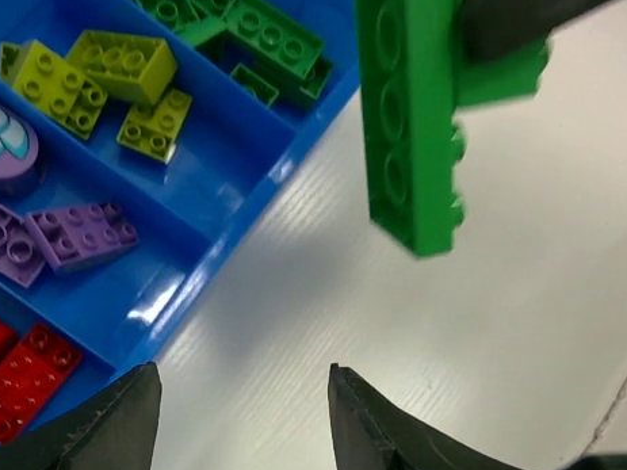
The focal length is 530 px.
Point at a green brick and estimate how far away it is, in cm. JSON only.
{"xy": [133, 68], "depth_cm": 29.8}
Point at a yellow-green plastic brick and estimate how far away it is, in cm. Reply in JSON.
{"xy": [54, 87], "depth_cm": 29.3}
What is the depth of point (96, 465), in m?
0.098
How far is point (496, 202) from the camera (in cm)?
39.6
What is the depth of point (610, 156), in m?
0.427
